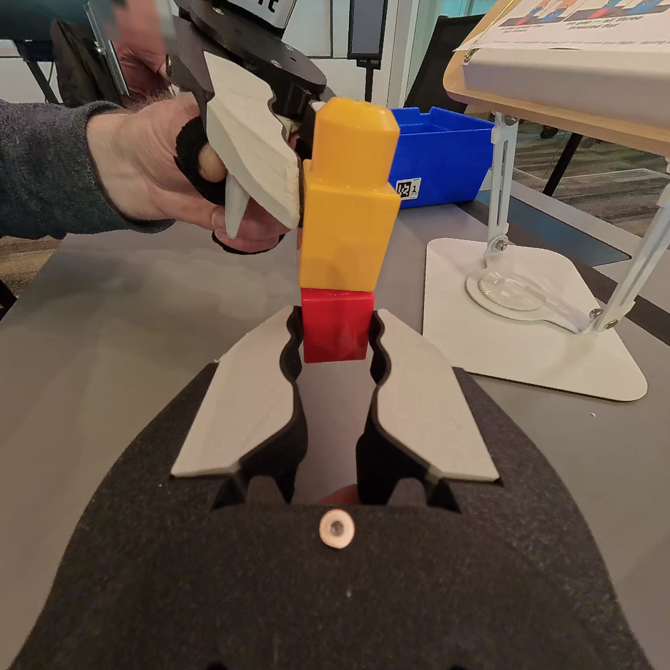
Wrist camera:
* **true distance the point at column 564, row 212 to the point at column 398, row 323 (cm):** 51.4
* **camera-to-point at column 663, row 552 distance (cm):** 14.5
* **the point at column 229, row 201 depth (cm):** 13.1
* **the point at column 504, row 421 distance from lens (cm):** 7.4
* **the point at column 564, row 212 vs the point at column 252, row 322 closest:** point at column 252, row 322
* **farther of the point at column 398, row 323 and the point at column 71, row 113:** point at column 71, row 113
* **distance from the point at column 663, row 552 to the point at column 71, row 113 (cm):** 44.7
